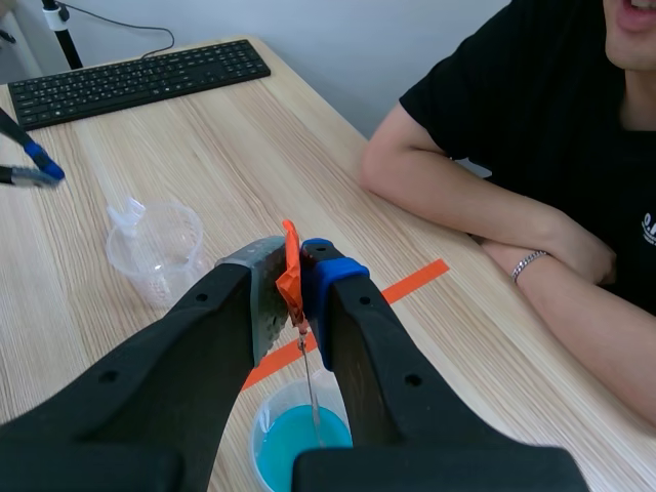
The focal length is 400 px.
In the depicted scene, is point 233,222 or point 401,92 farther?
point 401,92

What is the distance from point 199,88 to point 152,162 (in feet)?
0.629

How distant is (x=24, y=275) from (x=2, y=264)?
0.033m

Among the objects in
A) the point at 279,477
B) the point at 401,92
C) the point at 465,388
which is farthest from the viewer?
the point at 401,92

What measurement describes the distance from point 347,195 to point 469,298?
22.1 cm

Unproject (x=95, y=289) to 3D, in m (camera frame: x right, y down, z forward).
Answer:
(-0.274, 0.052, 0.456)

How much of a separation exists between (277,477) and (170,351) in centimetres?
32.7

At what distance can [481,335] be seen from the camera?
463 millimetres

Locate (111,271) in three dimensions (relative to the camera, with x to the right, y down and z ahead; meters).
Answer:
(-0.265, 0.032, 0.472)

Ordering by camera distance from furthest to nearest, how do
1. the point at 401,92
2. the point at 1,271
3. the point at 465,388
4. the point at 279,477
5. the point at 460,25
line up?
the point at 401,92, the point at 460,25, the point at 1,271, the point at 465,388, the point at 279,477

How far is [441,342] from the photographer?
45.4 cm

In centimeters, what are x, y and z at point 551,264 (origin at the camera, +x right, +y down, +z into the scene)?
(26.3, 2.5, 48.2)

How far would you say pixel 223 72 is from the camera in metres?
0.726

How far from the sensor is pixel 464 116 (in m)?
0.495

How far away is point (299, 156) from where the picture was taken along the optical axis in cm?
62.6

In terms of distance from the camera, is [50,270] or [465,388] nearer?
[465,388]

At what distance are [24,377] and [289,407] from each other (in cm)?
26.8

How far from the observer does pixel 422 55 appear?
812 millimetres

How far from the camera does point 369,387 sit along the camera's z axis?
0.235ft

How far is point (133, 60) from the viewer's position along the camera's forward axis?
71.7 cm

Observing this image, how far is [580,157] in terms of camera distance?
0.468 meters

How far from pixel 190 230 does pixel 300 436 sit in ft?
0.812

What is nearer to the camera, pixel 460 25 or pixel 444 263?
pixel 444 263
